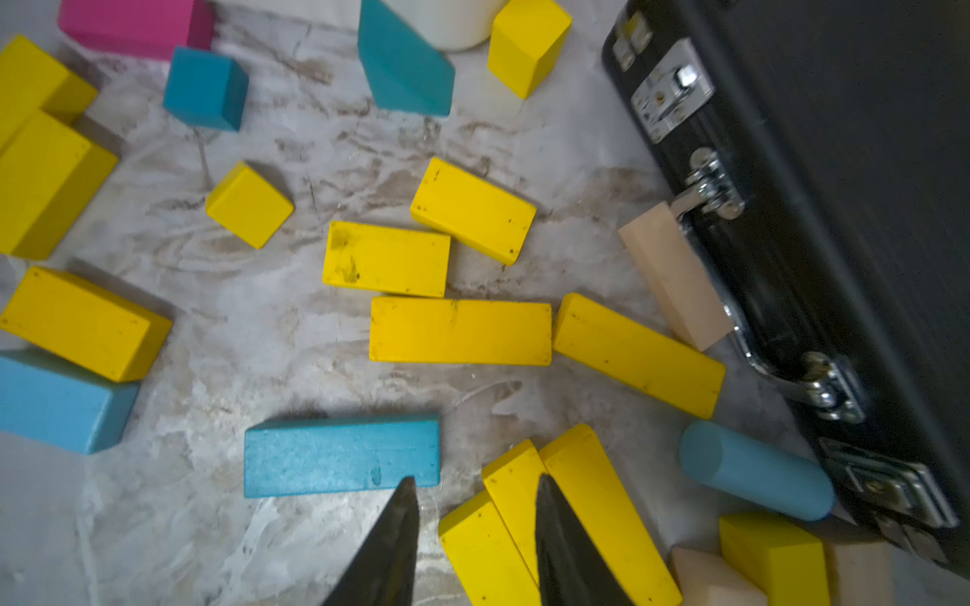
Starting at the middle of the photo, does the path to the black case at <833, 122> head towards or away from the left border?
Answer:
away from
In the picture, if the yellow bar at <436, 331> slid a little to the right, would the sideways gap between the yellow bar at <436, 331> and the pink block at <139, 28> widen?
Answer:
yes
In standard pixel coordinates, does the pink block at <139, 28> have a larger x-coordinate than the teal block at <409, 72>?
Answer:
no
